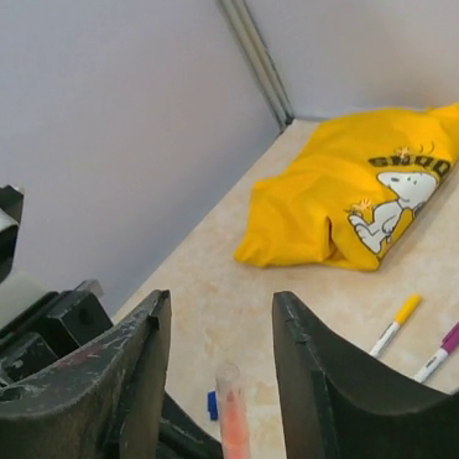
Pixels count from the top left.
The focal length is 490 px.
How far do the fingertips need to slide left or right to match up with the purple-capped pen located at (442, 349)? No need to be exact. Answer: 8 in to the right
How far do the fingertips need to slide left or right to match up with the yellow-capped pen located at (396, 322)? No need to be exact. Answer: 7 in to the right
Along the direction of approach, how far does the purple-capped pen located at (442, 349) lie ahead of the tips? No need to be exact. Answer: 6 in
remaining TCP advance to the yellow-capped pen located at (396, 322)? No need to be exact. Answer: 7 in
